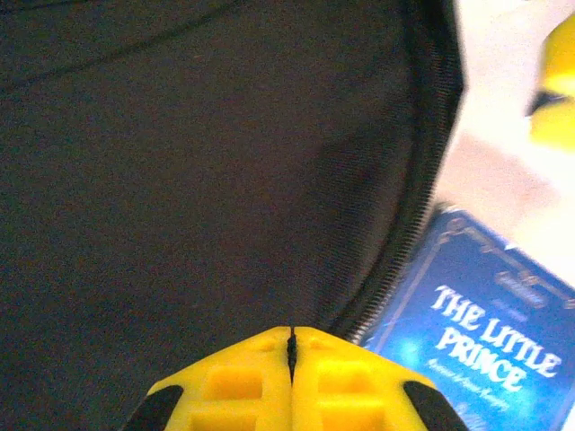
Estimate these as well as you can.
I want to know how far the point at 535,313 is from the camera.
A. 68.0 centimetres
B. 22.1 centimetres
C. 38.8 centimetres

B

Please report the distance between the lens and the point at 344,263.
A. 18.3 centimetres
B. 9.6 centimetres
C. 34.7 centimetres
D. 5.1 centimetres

A

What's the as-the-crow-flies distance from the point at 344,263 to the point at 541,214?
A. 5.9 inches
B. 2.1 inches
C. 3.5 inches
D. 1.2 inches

A

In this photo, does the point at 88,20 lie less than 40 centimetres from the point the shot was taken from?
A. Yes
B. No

A

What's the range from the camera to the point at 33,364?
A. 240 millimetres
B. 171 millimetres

B

